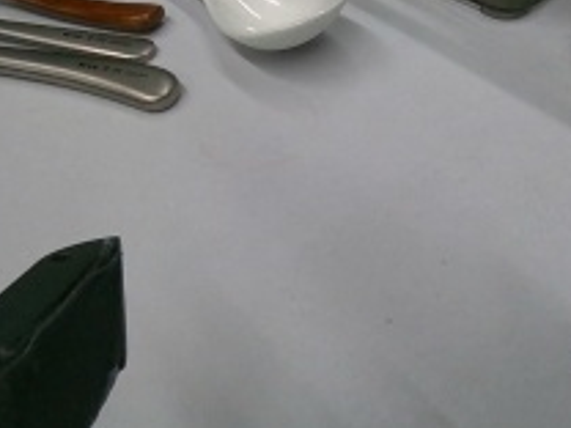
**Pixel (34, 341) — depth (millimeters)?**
About 65 mm.

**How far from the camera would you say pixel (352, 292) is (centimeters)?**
It's roughly 14.9 cm from the lens.

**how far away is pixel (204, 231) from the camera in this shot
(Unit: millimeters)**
Roughly 167 mm.

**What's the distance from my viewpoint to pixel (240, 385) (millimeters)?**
136 mm, roughly.

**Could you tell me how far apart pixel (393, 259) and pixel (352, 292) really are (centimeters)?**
They're about 1.5 cm apart.

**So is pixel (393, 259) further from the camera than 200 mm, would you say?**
no

